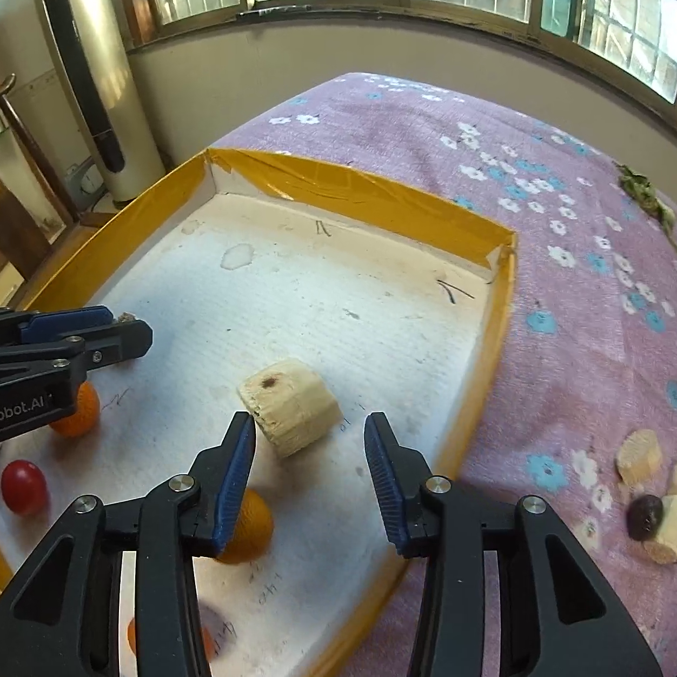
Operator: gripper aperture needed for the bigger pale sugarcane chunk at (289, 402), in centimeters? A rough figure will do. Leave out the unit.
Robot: 3
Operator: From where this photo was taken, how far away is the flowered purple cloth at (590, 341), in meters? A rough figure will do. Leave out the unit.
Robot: 0.15
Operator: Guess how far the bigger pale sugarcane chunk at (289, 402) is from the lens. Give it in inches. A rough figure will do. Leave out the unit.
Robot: 5
